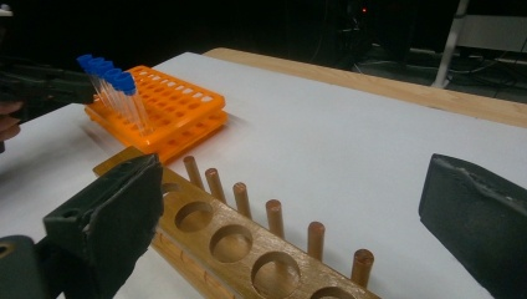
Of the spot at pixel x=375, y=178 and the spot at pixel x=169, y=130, the spot at pixel x=375, y=178 is lower.
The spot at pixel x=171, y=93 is 1.8 inches above the table.
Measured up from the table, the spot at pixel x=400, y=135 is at 0.0 inches.
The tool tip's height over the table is 5.3 inches.
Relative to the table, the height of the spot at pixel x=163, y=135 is 1.8 inches.
